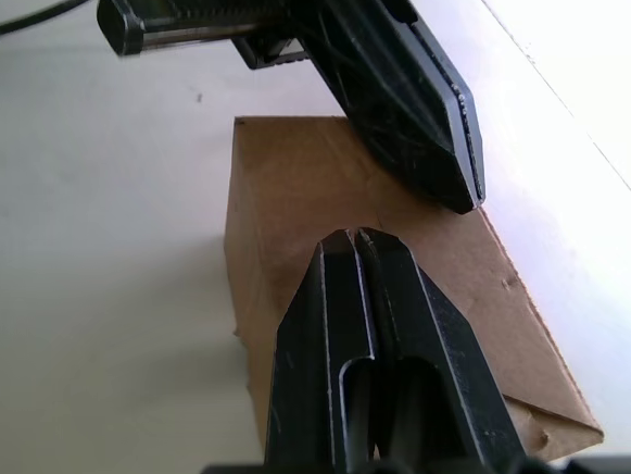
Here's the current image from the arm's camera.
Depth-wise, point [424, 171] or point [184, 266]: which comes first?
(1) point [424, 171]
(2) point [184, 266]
1
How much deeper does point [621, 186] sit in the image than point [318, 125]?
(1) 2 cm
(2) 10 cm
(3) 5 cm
2
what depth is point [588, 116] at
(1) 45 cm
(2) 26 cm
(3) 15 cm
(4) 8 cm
2
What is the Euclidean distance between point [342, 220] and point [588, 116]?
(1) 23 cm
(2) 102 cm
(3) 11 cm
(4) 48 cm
1
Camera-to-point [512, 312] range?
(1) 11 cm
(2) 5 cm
1
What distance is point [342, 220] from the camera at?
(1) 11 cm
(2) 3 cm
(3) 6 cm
1
